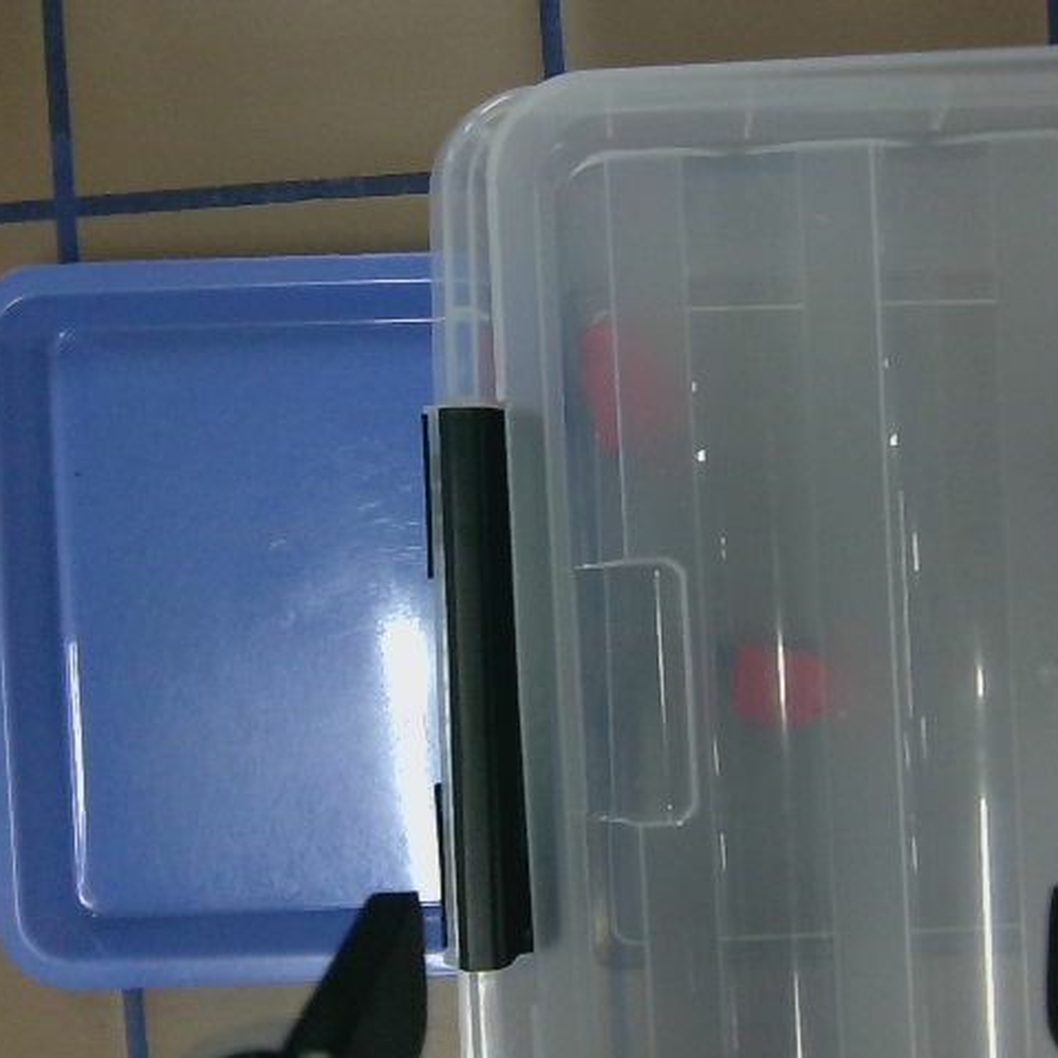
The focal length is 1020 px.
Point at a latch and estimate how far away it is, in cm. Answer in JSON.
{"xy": [481, 684], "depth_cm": 31.7}
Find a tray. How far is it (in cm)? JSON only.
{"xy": [217, 642], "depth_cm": 48.6}
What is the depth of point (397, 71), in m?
0.488
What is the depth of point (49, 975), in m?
0.466
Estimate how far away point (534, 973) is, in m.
0.327
